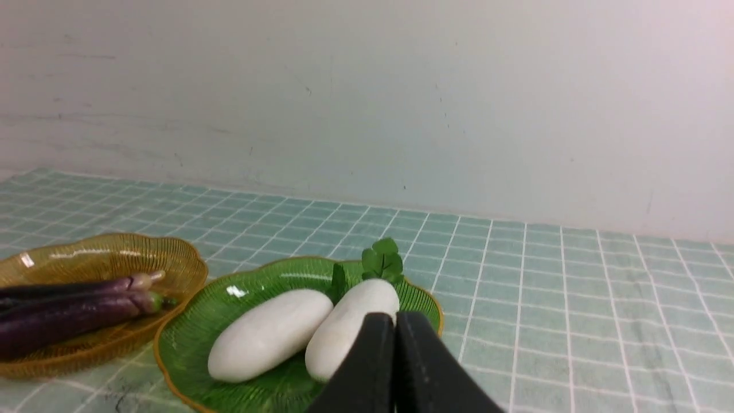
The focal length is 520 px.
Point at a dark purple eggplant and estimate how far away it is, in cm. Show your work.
Location: (47, 322)
Edges: (73, 295), (85, 332)
Apparent size = sqrt((85 - 73)**2 + (332 - 295)**2) = 39 px
Actual size ~ 3.7 cm
Distance from the camera = focal length * actual size / apparent size = 520 * 3.7 / 39 = 49.3 cm
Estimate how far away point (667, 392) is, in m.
0.438
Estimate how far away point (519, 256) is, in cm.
66.5
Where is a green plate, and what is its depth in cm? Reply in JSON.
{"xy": [284, 390], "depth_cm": 43.7}
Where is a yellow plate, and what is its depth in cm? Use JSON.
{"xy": [110, 256], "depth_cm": 62.0}
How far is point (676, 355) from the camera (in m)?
0.482
